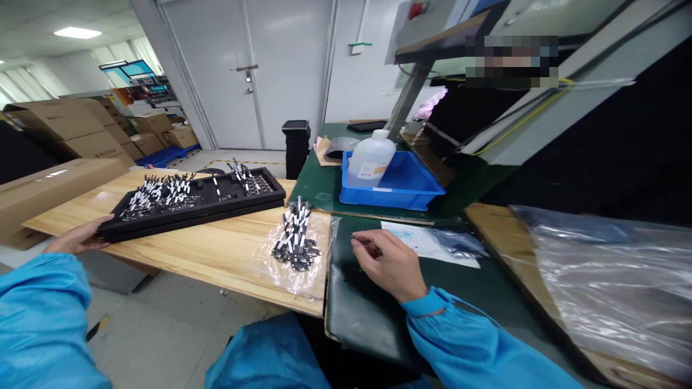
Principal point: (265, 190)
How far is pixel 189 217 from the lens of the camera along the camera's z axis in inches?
18.38

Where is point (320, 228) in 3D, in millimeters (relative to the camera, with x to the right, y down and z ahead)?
(139, 125, 430)

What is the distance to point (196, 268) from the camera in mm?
376

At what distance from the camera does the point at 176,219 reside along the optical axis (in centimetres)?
46.1

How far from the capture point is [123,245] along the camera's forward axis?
461 millimetres

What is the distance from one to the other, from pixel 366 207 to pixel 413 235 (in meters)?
0.123

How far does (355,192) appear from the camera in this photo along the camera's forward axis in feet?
1.493

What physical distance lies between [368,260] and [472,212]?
0.382 metres

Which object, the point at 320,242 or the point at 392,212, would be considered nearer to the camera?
the point at 320,242

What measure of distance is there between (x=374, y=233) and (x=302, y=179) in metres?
0.368

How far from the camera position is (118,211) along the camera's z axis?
51.0cm

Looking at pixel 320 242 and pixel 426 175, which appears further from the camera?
pixel 426 175

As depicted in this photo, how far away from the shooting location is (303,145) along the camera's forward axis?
46.32 inches

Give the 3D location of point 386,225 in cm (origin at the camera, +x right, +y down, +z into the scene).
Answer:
(29.9, 11.4, 42.4)

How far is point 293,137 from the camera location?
1.135 m

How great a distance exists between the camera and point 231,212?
49.9 centimetres

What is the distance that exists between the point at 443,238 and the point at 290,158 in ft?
3.235

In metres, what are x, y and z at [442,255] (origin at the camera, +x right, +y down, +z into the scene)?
(0.359, 0.175, 0.347)

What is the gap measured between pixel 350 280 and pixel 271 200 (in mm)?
289

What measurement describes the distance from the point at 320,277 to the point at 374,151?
402mm
